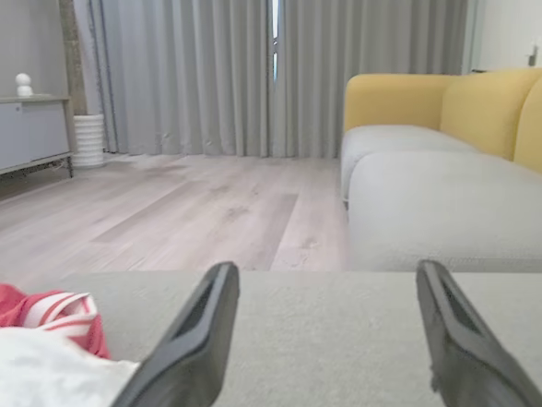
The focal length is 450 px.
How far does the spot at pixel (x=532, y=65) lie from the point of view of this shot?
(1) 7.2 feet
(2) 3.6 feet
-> 1
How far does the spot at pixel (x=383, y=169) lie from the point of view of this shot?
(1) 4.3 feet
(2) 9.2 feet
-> 1
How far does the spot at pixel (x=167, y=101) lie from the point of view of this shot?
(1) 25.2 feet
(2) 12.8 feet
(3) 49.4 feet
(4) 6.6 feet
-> 2
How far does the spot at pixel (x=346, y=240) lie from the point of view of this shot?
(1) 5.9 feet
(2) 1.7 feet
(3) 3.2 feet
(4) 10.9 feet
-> 1
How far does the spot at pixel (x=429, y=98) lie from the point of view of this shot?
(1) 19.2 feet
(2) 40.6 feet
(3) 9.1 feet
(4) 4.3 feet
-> 3
